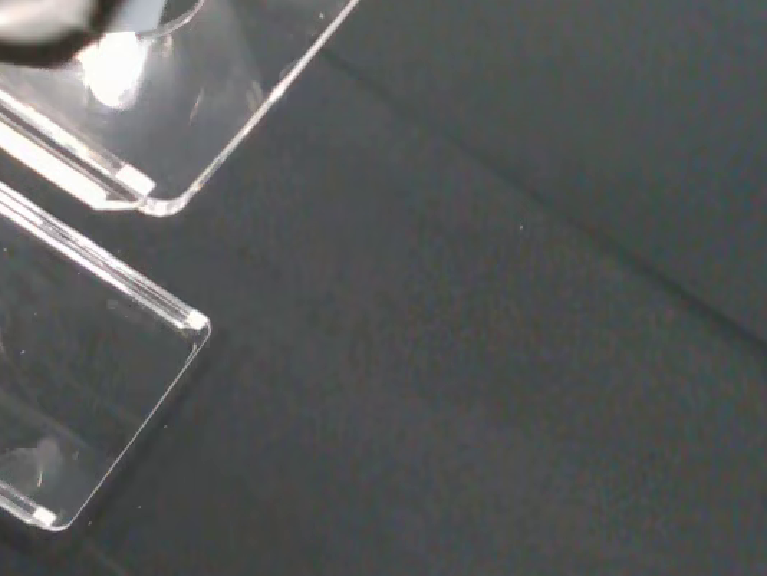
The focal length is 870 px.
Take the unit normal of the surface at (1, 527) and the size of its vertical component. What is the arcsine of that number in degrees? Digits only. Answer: 90
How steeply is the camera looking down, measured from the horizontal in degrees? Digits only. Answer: 53
